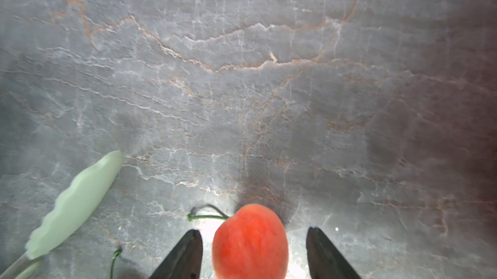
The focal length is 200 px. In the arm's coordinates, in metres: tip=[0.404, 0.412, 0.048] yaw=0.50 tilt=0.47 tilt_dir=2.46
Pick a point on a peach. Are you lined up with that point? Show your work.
Peach: pixel (250, 251)
Spot straight below the gripper: (251, 239)
Gap right in the picture ≈ 0.000 m
Gap up in the picture ≈ -0.004 m
Picture right, in the arm's axes = (cos(yaw), sin(yaw)) = (cos(0.50), sin(0.50)) = (0.878, 0.479)
Picture up, in the arm's axes = (-sin(yaw), cos(yaw)) = (-0.479, 0.878)
Move = gap right × picture right + gap up × picture up = 0.000 × (0.878, 0.479) + (-0.004) × (-0.479, 0.878) = (0.002, -0.004) m
Target = tip + move = (0.404, 0.412) + (0.002, -0.004) = (0.406, 0.408) m
Distance to move = √(0.002² + (-0.004)²) = 0.004 m
Lined up (within 0.02 m)? 0.004 < 0.02, so yes
